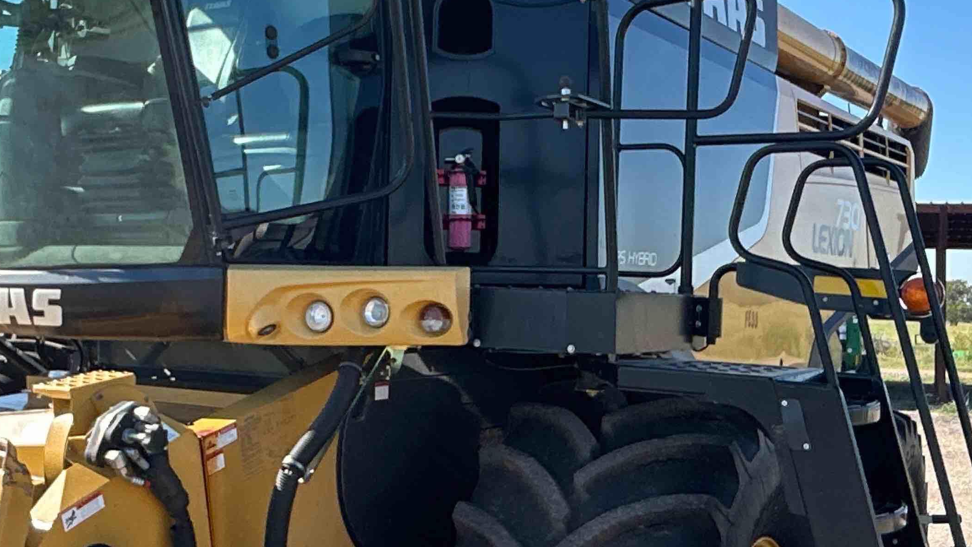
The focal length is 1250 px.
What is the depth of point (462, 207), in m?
3.57
